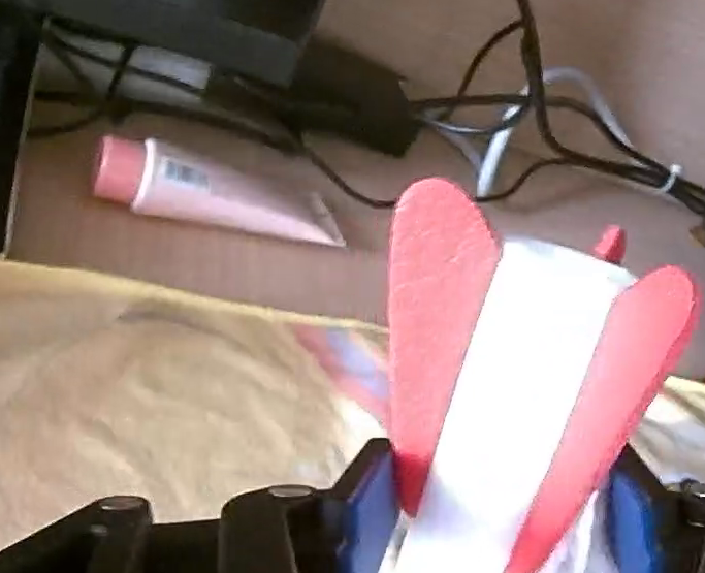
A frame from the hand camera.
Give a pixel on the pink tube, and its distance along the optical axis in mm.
(205, 197), 334 mm
